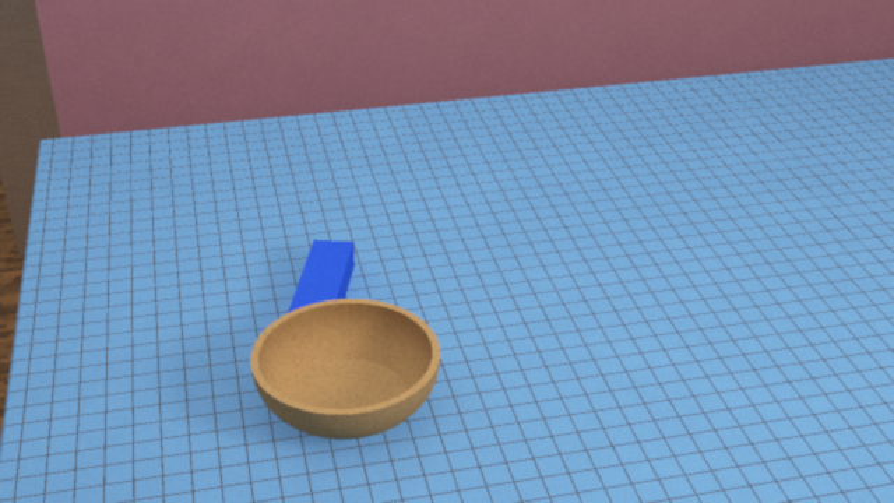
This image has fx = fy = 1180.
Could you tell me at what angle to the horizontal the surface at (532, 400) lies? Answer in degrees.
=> 0
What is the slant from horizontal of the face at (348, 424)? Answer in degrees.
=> 81
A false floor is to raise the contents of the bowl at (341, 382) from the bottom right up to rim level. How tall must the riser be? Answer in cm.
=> 3.2
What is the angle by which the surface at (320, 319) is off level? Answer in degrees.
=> 80
